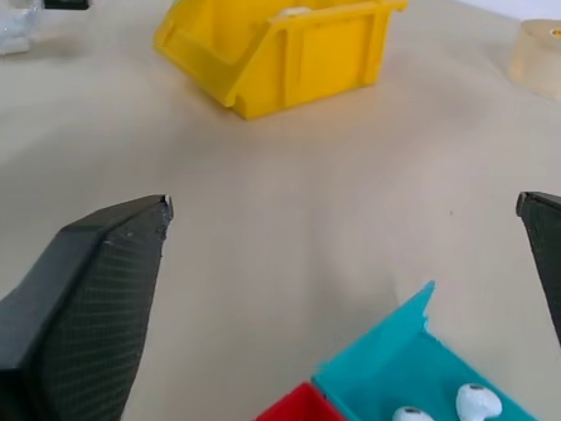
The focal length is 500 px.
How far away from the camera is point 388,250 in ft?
0.935

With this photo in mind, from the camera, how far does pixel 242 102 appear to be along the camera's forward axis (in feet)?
1.230

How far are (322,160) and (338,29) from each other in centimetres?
11.5

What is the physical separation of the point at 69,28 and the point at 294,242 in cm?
40.1

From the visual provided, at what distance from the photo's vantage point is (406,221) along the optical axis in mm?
306

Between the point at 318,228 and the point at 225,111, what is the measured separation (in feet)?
0.516

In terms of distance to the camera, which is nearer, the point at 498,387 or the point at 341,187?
the point at 498,387

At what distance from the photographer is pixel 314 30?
1.222 ft

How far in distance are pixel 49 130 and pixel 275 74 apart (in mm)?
170

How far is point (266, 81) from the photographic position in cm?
37.5

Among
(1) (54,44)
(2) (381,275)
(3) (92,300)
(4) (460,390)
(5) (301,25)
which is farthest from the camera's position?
(1) (54,44)

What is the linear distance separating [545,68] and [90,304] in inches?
20.41

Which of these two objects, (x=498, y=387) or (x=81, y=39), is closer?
(x=498, y=387)

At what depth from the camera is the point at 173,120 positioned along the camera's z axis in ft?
1.286

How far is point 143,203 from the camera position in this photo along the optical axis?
9.9 cm

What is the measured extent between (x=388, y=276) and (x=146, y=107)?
247mm

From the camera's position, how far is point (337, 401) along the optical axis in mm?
165

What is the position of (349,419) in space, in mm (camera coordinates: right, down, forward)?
(23, 67, 162)

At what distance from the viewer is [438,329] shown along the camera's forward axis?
239mm

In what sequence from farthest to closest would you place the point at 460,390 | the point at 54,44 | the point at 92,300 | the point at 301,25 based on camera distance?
the point at 54,44 > the point at 301,25 > the point at 460,390 > the point at 92,300

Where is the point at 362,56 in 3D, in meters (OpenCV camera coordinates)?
(0.073, -0.136, 0.428)

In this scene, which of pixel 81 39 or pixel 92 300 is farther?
pixel 81 39

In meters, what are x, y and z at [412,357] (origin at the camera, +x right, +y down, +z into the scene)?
(0.058, 0.064, 0.217)
